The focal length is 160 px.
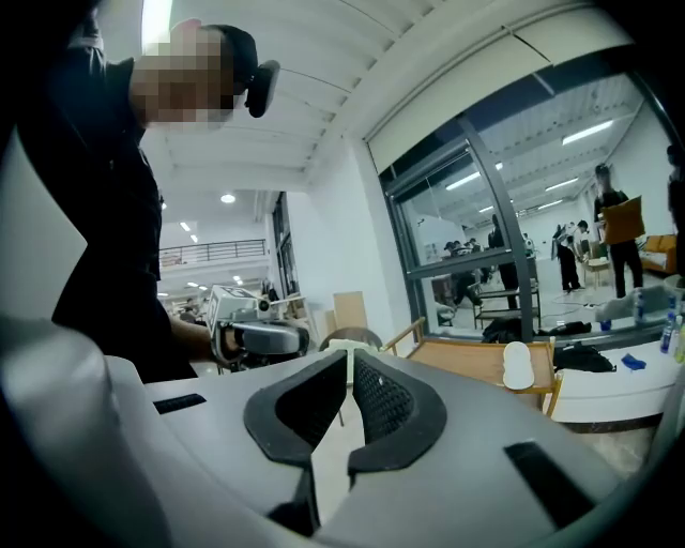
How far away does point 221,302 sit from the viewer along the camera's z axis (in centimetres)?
19.2

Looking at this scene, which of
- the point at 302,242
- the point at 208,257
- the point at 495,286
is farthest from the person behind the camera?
the point at 208,257

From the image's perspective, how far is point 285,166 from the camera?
6.634 ft

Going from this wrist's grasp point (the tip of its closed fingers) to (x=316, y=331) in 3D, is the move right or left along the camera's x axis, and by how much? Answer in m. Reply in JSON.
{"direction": "left", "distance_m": 0.423}

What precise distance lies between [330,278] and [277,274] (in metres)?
3.090

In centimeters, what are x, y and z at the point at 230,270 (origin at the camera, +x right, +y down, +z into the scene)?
(-379.6, -19.7, 467.2)

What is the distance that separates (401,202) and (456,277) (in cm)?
104.4

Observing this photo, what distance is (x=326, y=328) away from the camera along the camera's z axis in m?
2.163

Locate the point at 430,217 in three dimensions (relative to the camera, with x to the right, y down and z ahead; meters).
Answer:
(0.703, -0.492, 1.242)

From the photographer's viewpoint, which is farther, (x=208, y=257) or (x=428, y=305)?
(x=208, y=257)

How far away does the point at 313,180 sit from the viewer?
2.142 meters

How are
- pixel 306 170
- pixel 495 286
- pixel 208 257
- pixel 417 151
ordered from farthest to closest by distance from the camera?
pixel 208 257, pixel 306 170, pixel 495 286, pixel 417 151

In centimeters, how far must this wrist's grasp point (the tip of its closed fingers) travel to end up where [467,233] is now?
131.4

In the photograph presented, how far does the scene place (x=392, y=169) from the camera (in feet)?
4.440

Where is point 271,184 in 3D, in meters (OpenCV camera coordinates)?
(-1.064, -1.291, 2.001)

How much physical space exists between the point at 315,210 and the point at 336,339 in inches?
68.75

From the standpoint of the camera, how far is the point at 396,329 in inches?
51.49

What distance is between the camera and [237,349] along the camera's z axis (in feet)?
0.605

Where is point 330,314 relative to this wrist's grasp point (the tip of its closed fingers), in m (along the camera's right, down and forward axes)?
(-0.223, 0.466, 2.087)

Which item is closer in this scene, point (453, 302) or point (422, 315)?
point (422, 315)

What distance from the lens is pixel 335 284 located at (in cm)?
200.4

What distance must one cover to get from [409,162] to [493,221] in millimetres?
846

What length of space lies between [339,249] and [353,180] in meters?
0.747

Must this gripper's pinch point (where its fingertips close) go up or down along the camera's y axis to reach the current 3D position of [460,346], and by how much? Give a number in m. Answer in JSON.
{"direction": "down", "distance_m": 0.302}

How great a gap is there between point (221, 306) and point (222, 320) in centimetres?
1.9

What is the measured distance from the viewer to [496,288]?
1.347 metres
